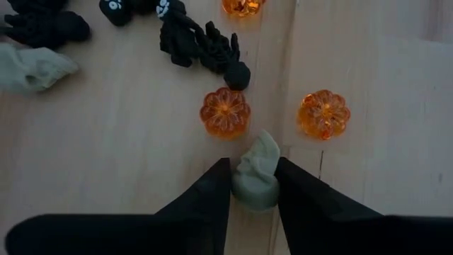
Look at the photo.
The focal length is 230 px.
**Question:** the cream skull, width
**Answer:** 16 mm

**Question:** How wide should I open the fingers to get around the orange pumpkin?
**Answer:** 22 mm

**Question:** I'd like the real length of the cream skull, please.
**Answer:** 31 mm

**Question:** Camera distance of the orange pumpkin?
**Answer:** 108 mm

